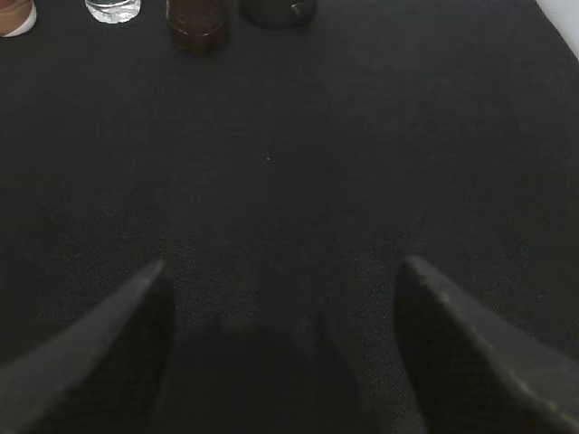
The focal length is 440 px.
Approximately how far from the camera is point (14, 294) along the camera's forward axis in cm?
25.4

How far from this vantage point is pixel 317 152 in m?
0.323

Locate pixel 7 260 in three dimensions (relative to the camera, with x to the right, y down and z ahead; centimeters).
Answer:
(-16.8, 3.6, 26.6)

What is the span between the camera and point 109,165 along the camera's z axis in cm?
30.9

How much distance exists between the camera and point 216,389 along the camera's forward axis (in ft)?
0.759

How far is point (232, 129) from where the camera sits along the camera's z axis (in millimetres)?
333

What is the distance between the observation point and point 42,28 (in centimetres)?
39.5

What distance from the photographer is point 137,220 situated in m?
0.285

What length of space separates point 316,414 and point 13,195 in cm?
23.4

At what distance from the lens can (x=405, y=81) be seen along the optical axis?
368mm

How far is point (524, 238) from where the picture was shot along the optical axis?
11.28 inches

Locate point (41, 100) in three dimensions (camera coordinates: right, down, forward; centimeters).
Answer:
(-19.2, -7.7, 34.4)

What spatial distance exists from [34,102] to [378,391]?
12.50 inches

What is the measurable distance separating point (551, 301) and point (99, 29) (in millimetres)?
408

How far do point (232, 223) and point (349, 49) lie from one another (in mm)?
202

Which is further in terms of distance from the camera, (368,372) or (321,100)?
(321,100)

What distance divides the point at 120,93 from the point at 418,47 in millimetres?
255

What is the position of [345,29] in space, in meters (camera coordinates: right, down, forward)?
(0.049, -0.156, 0.407)

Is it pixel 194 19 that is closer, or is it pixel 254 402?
pixel 254 402

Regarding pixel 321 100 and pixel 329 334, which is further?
pixel 321 100

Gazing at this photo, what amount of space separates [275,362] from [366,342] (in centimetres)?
5.2
